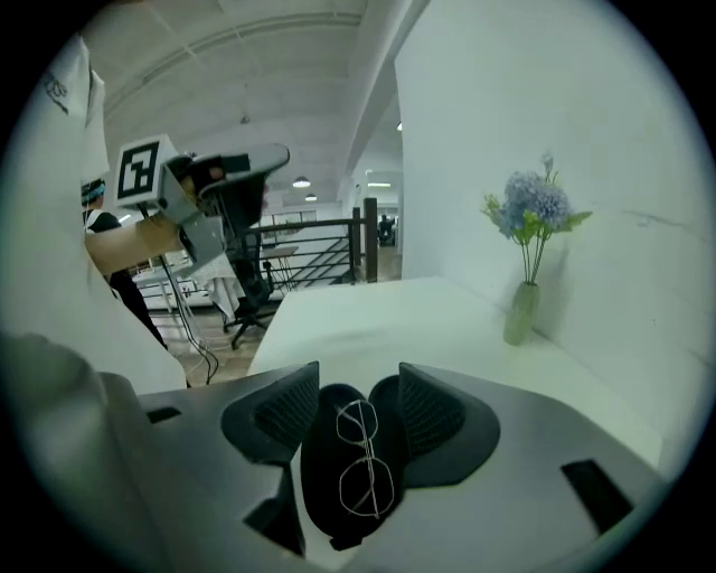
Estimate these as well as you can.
Prompt: Can you tell how far the spot at <262, 206> is from the camera? A rough figure will do.
Response: 0.19 m

Prompt: Of the two, the spot at <415, 135> and the spot at <283, 325>, which one is farther back?
Response: the spot at <415, 135>

Prompt: From the camera, how far is the spot at <359, 177>? A rough figure will do.
Response: 3.62 m

Prompt: Checking: how far is the spot at <468, 360> from my camera right now? A rough figure will do.
Response: 0.24 m

Prompt: Work out how far the spot at <507, 216> is from the camera's viewpoint. A rough figure will do.
Response: 0.18 m

Prompt: If you stretched a string from the spot at <468, 360> straight to the spot at <415, 135>, how long would it be? A rough figure will do.
Response: 0.94 m

